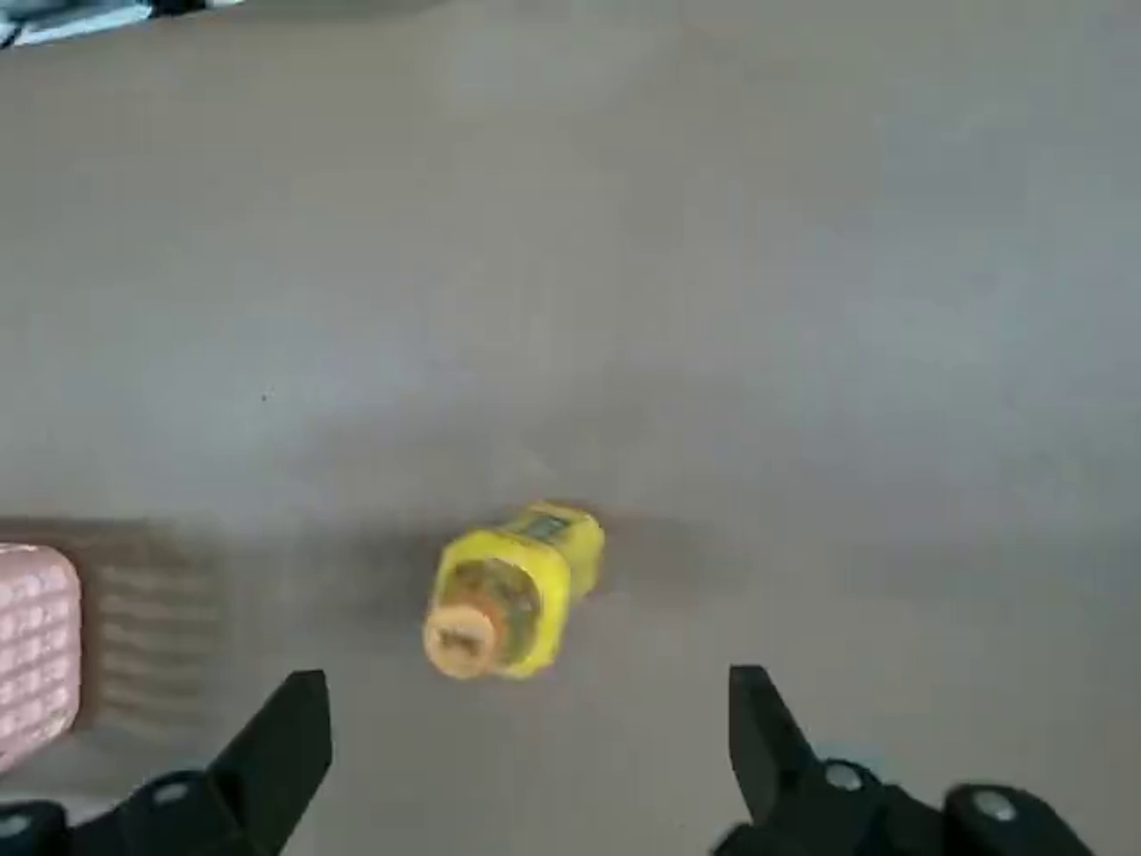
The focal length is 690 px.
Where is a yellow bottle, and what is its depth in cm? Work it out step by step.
Location: (512, 578)
Edges: (436, 574), (570, 606)
Size in pixels = sqrt((570 - 436)**2 + (606 - 574)**2) = 138 px
Real size ~ 6.3 cm
Depth = focal length * real size / size in pixels = 690 * 6.3 / 138 = 31.5 cm
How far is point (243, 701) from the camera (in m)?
0.51
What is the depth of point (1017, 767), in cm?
43.2
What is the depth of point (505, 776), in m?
0.48
